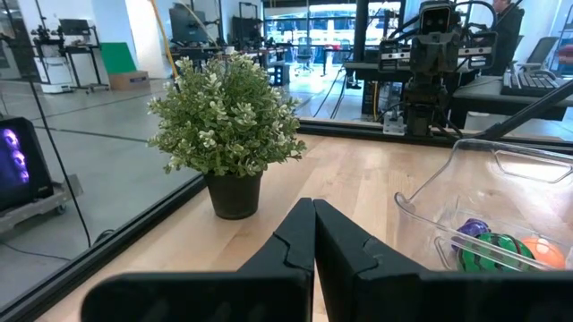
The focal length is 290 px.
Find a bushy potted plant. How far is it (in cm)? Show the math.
Position in the image: (229, 123)
Edges: (190, 167), (267, 77)
Size in pixels = sqrt((267 - 190)^2 + (167 - 77)^2) = 118 px
True size ≈ 13.8 cm
Distance = focal length * true size / size in pixels = 290 * 13.8 / 118 = 33.9 cm
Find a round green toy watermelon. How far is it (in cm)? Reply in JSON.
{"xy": [472, 263], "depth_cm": 22.3}
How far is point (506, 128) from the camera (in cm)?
63.5
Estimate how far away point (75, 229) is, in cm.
183.9
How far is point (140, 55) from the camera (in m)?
5.070
